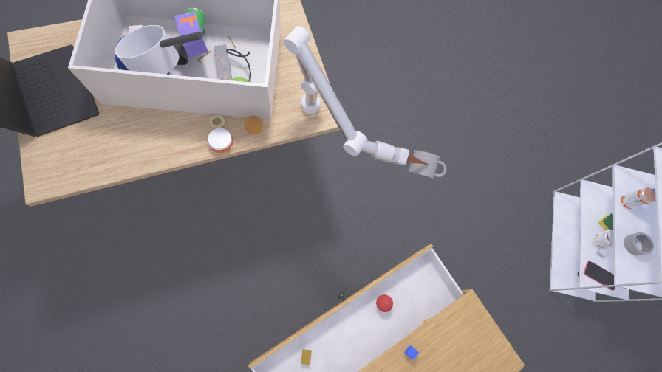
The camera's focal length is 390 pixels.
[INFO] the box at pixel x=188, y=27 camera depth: 1.29 m.
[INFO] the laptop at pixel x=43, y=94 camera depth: 1.36 m.
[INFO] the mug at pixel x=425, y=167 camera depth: 1.30 m.
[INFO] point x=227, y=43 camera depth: 1.51 m.
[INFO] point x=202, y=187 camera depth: 2.04 m.
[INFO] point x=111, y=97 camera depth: 1.34 m.
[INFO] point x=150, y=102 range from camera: 1.35 m.
